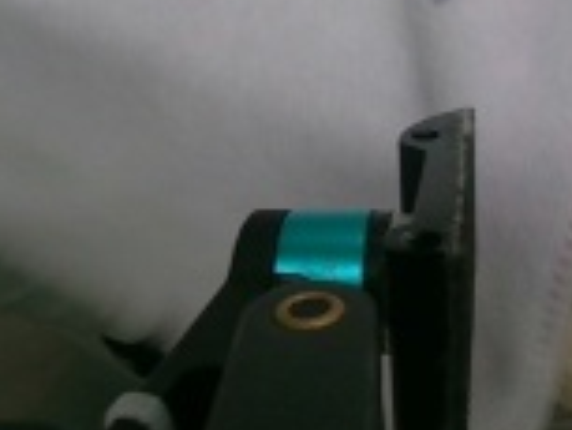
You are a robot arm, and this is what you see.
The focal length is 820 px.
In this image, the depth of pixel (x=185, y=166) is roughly 15.8 cm.
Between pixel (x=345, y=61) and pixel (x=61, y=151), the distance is 6.0 cm.
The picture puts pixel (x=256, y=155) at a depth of 15.1 cm.
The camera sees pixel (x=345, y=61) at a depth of 15.2 cm.
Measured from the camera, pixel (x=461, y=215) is 7.9 cm away.
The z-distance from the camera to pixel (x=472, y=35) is 14.8 cm.
